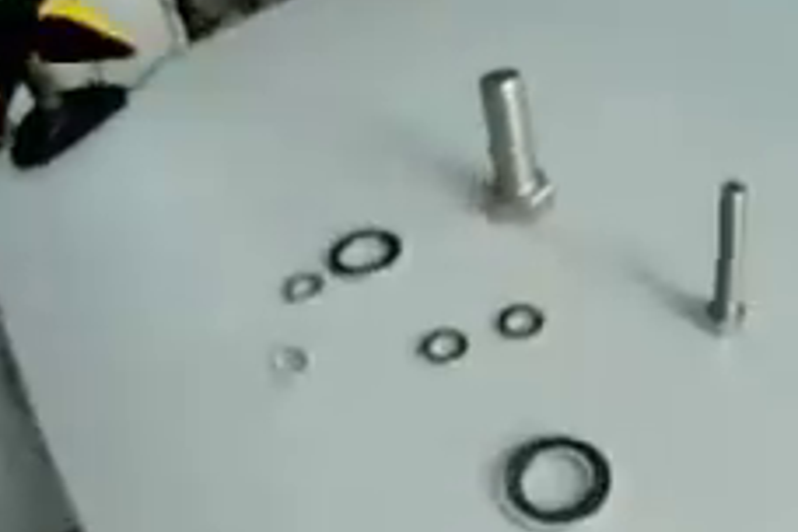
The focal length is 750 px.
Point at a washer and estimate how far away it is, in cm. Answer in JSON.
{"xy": [551, 519], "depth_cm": 21.2}
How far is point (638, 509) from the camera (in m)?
0.207
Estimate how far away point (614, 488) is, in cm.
21.4
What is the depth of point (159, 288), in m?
0.353
